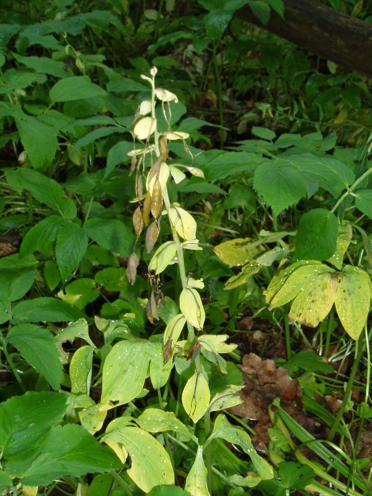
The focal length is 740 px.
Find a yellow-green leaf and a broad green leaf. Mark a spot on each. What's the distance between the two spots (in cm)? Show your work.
Yellow-green leaf: at (196, 397), depth ≈ 41.0 cm
Broad green leaf: at (64, 457), depth ≈ 37.9 cm
Offset across the image ≈ 7.2 cm
Depth offset = 41.0 − 37.9 = 3.1 cm
Distance = √(offset across the image² + depth offset²) = √(7.2² + 3.1²) = 7.8 cm
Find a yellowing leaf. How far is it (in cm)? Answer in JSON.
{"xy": [315, 299], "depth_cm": 46.9}
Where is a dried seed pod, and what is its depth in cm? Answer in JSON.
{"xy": [156, 199], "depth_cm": 36.3}
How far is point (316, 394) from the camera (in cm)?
60.1
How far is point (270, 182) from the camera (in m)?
0.48
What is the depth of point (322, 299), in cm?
46.8
